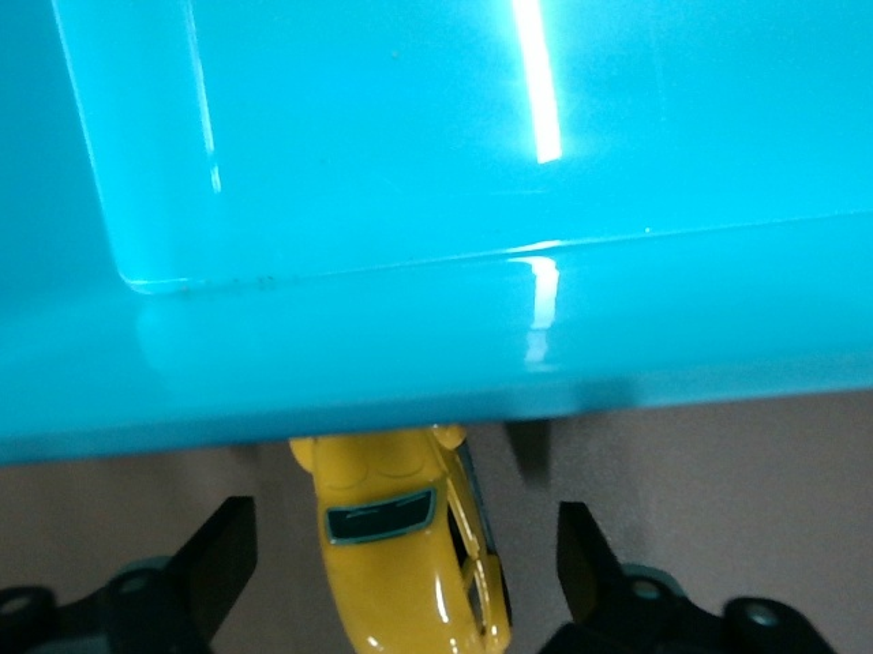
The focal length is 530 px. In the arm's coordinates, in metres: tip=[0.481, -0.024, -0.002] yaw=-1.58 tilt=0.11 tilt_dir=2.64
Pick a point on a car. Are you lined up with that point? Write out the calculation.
Car: pixel (409, 545)
Where the gripper would land: (407, 532)
Offset right in the image ≈ 0.004 m
Offset up in the image ≈ 0.013 m (as if seen from straight overhead; perspective puts the point's pixel below the landing spot)
Image right, in the arm's axes = (cos(yaw), sin(yaw)) = (cos(-1.58), sin(-1.58)) = (-0.009, -1.000)
Image up, in the arm's axes = (-sin(yaw), cos(yaw)) = (1.000, -0.009)
Move = offset right × image right + offset up × image up = 0.004 × (-0.009, -1.000) + 0.013 × (1.000, -0.009) = (0.013, -0.004) m
Target = tip + move = (0.481, -0.024) + (0.013, -0.004) = (0.494, -0.028) m
Length of the move = √(0.013² + (-0.004)²) = 0.014 m
Lined up (within 0.02 m)? 0.014 < 0.02, so yes
